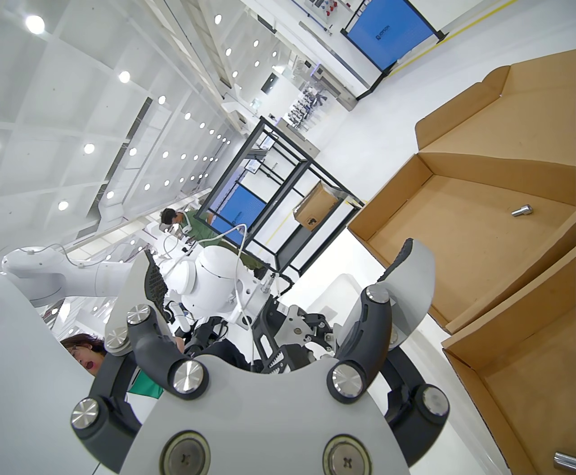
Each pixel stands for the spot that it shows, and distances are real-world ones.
how far the spot at (433, 68) from the spot at (28, 191)
Round it.

A string stretched from the spot at (433, 68) to the spot at (28, 191) would measure 18ft.

how far the spot at (167, 67) from the spot at (477, 63)
Round it.

A string stretched from the spot at (167, 67) to the spot at (477, 63) would measure 15ft.

how far the spot at (164, 58) from the spot at (399, 92)
Round it.

A string stretched from the spot at (164, 58) to the spot at (399, 92) would measure 13ft.

Compute the depth of the spot at (399, 92) in camera coordinates. Round it.

The depth of the spot at (399, 92) is 9ft.

Seen from the camera, which is farther off, the spot at (167, 67) or the spot at (136, 50)?

Of the two, the spot at (167, 67) and the spot at (136, 50), the farther is the spot at (167, 67).

The spot at (477, 63) or the spot at (164, 58): which one is farther away from the camera?

Out of the spot at (477, 63) and the spot at (164, 58), the one further from the camera is the spot at (164, 58).

From this vantage point, how far off is the spot at (433, 68)? Round it.

In this image, the depth of the spot at (433, 68) is roughly 7ft.

Let me know the depth of the spot at (28, 191). Round it.

In camera coordinates, the spot at (28, 191) has a depth of 10ft.

